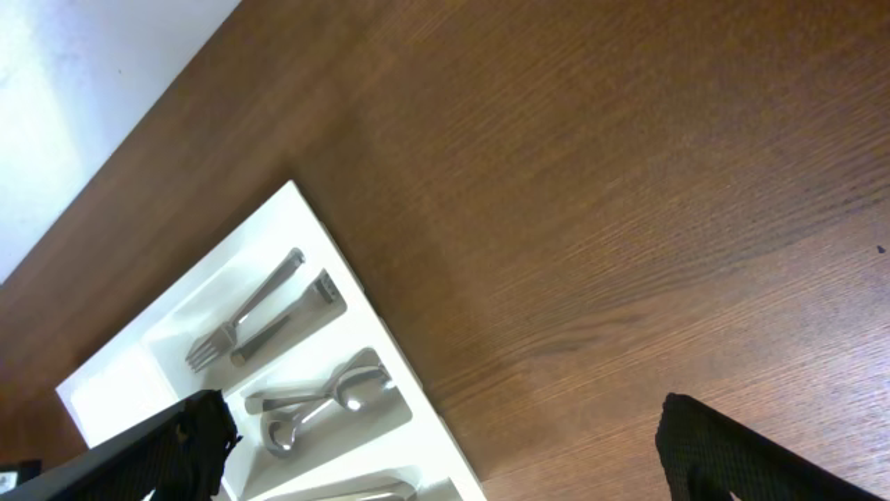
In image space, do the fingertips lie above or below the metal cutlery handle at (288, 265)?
below

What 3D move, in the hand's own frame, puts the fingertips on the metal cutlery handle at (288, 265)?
left by 14.8 centimeters, down by 12.2 centimeters, forward by 31.3 centimeters

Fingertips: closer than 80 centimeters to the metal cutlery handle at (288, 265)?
yes

